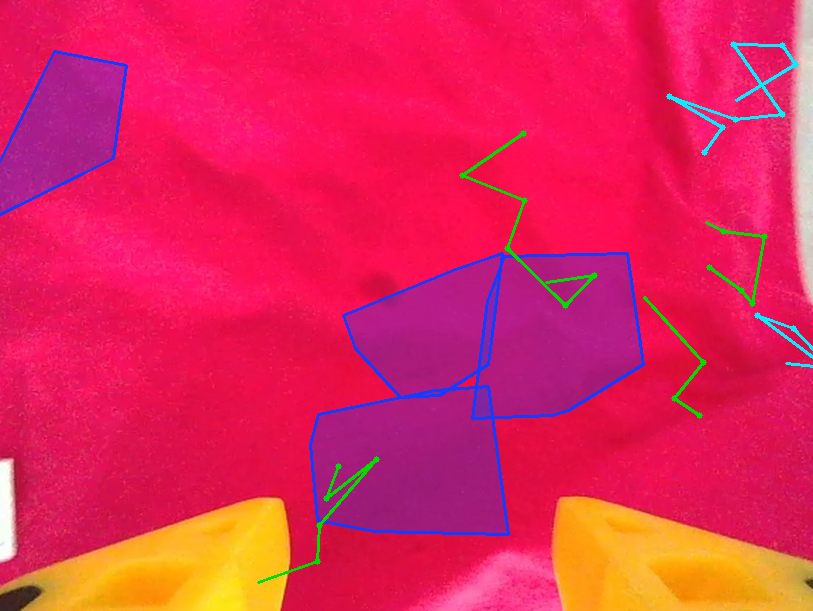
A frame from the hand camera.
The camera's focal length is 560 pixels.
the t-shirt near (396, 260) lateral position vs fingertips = 0.008 m to the left
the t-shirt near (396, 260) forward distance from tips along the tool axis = 0.142 m
